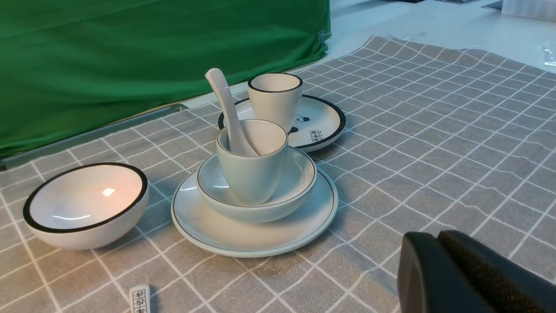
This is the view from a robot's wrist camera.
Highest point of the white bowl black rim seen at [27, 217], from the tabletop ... 2.0 inches
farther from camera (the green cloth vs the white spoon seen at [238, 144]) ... The green cloth
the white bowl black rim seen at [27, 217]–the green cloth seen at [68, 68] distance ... 11.3 inches
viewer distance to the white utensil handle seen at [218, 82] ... 15.4 inches
